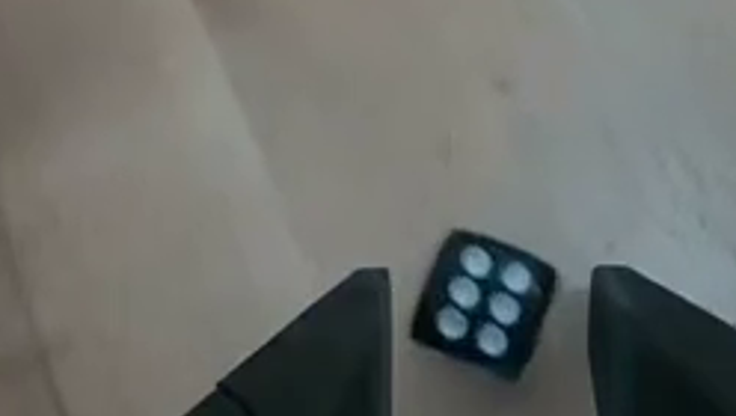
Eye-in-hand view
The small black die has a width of 1.4 cm.
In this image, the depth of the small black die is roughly 10.6 cm.
